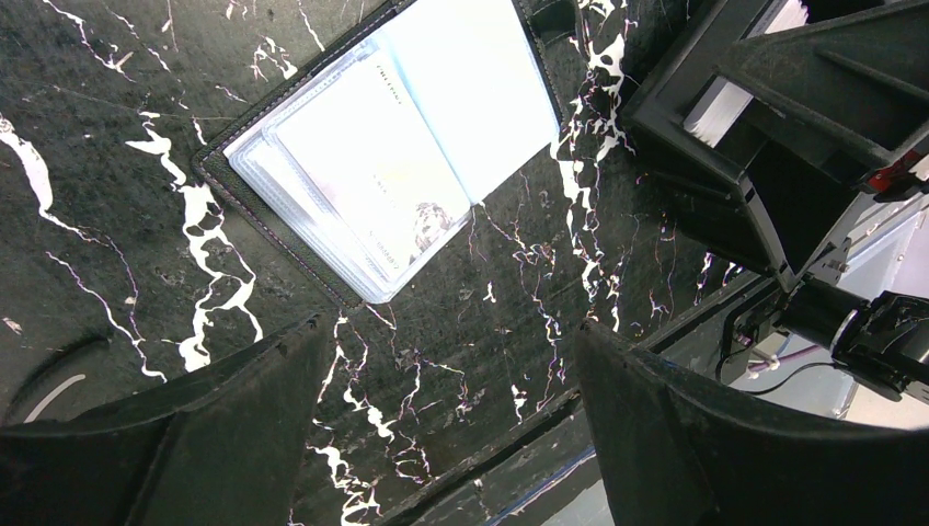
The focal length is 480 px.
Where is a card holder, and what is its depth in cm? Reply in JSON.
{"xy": [311, 197], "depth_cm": 18.9}
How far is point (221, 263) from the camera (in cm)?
20.2
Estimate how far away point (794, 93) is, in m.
0.19
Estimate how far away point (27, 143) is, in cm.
15.4
